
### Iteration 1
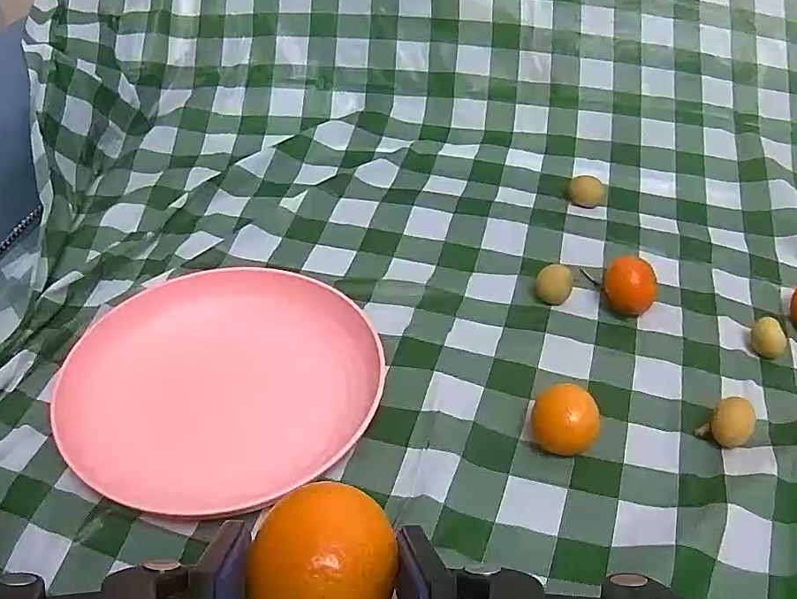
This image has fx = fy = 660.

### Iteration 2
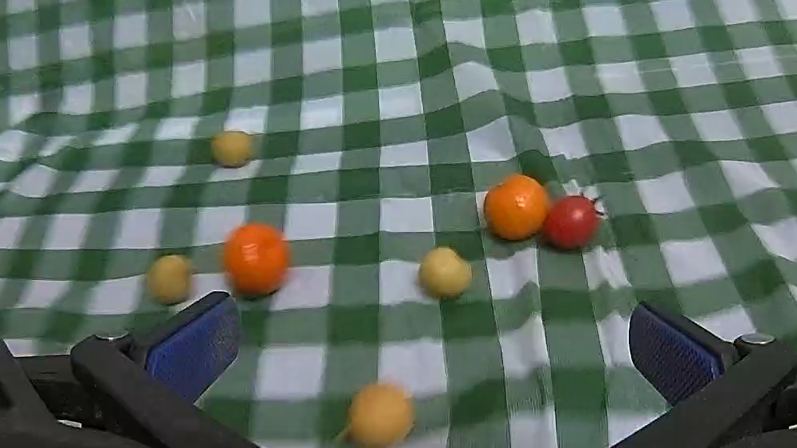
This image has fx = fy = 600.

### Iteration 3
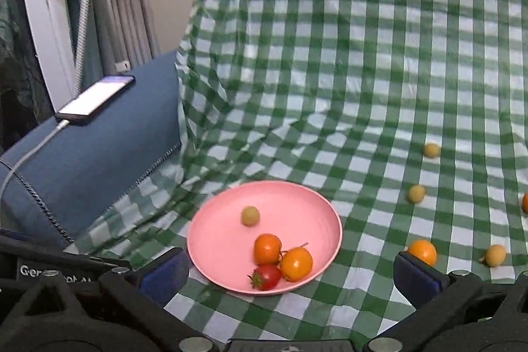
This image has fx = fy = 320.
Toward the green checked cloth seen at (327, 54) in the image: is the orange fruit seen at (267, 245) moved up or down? up
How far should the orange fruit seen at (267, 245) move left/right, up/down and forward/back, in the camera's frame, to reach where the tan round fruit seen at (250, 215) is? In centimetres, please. 2.7 cm left, 2.7 cm up and 6.2 cm forward
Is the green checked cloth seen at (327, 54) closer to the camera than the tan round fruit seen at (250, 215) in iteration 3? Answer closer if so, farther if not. farther
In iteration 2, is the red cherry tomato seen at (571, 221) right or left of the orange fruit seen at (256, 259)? right
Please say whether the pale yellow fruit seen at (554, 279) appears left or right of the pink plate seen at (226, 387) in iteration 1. right
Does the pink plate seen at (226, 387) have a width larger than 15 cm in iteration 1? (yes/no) yes
